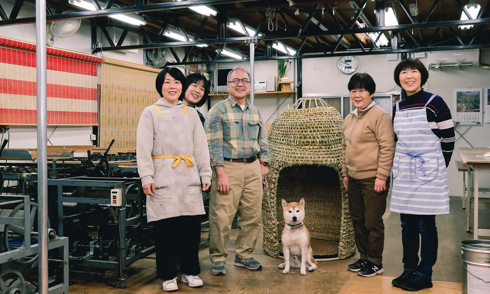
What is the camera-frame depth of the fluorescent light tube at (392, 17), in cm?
739.8
